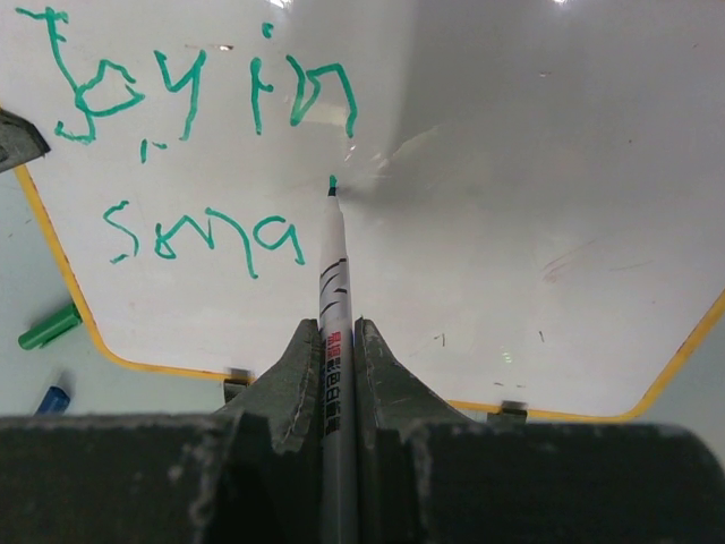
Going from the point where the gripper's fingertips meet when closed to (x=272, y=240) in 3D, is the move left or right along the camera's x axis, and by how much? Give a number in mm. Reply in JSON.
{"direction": "left", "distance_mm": 32}

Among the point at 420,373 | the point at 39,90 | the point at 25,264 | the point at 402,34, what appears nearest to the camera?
the point at 402,34

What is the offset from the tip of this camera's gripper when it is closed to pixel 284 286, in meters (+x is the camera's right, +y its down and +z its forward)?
(-0.029, -0.011, 0.076)

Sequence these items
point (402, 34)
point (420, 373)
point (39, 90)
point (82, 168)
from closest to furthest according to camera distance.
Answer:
point (402, 34)
point (39, 90)
point (82, 168)
point (420, 373)

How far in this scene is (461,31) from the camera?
0.486 feet

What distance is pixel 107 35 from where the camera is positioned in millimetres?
156

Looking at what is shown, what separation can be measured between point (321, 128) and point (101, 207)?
0.105 metres

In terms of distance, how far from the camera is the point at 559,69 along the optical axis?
15.3 cm

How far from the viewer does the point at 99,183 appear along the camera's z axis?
196mm

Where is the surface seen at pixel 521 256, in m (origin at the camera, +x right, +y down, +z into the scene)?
(0.065, -0.006, 0.202)

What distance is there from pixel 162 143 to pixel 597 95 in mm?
153

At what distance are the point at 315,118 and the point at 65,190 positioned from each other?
115 mm

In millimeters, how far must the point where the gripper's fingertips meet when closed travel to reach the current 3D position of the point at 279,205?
70

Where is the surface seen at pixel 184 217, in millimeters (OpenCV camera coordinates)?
(-76, -23, 204)

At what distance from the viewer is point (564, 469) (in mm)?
33

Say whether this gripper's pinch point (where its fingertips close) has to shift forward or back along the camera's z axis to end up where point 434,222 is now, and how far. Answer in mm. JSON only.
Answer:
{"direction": "forward", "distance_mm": 46}

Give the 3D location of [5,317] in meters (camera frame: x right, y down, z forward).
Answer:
(-0.231, 0.030, 0.303)

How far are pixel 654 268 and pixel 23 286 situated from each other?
0.353 metres

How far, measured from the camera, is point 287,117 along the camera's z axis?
170mm

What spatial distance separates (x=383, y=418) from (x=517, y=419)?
0.208 m

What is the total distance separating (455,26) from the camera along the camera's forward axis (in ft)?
0.484

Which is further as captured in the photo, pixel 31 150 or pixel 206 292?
pixel 206 292

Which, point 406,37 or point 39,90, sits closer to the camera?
point 406,37

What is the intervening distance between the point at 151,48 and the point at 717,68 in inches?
7.00

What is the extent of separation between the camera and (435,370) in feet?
0.833

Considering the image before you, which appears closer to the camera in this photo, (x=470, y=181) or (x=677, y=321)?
(x=470, y=181)

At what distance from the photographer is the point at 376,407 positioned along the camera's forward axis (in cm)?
8.0
